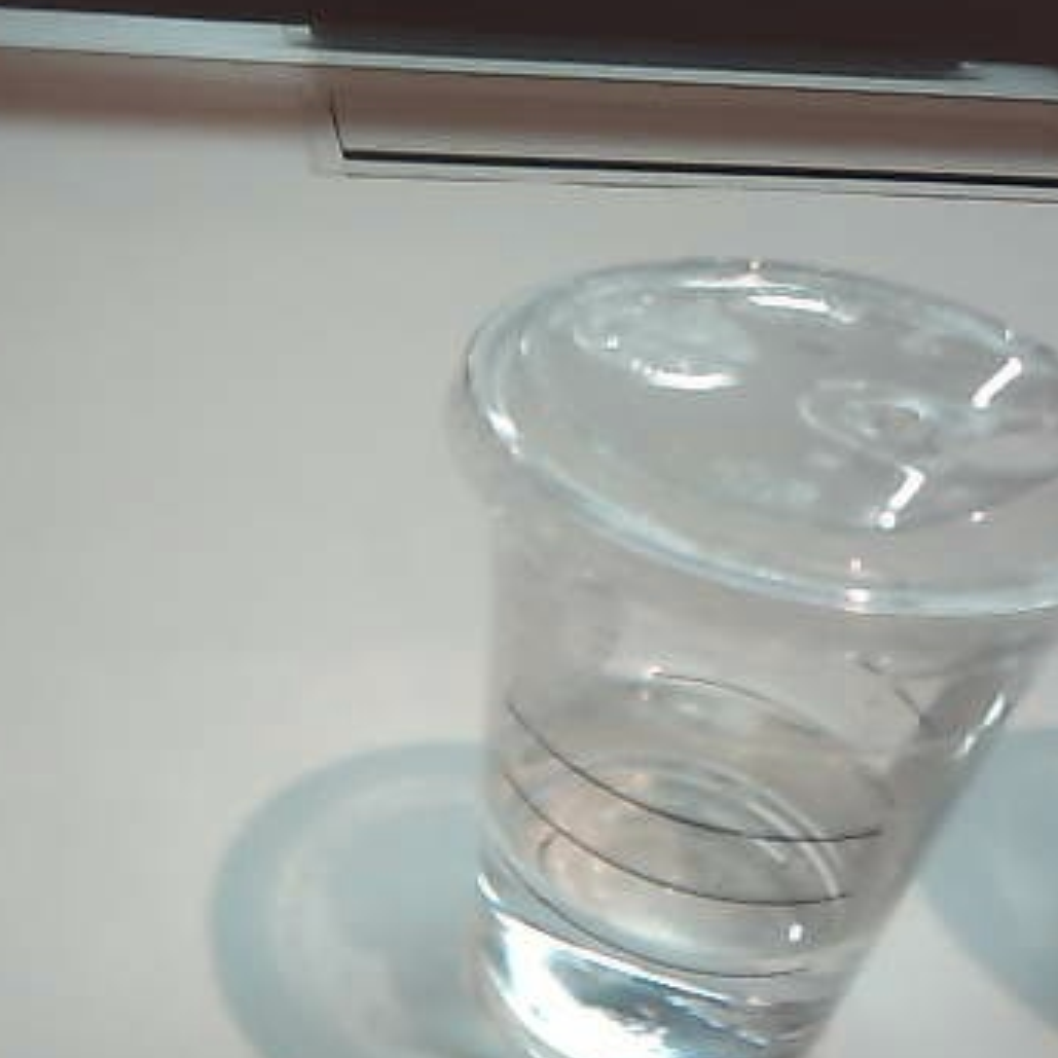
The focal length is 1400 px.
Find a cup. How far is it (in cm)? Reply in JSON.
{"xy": [806, 510], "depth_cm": 17.6}
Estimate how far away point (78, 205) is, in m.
0.555
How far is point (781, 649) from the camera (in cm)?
16.9
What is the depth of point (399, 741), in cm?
31.8
